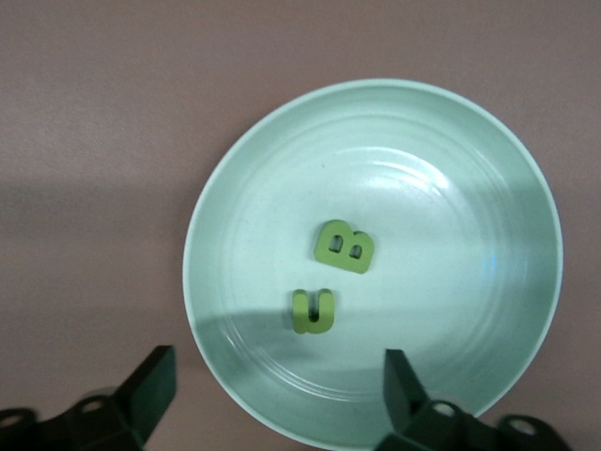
Q1. Distance from camera to point (238, 377): does it exceed 3.5 in? Yes or no?
A1. yes

Q2. Measure how far point (417, 286) and point (238, 377) are from each other. A rough figure will do.
A2. 4 in

Q3. Kindly provide the distance between point (20, 249) and point (423, 343). A rough figure will do.
A3. 9 in

Q4. How far does the camera sit from point (152, 52)? A rough figure will do.
A4. 7 in

Q5. What's the range from the camera to point (20, 249)? A rough figure will do.
A5. 8 in

Q6. I need to know: is point (155, 198) over 10 in from the camera? Yes or no?
A6. no

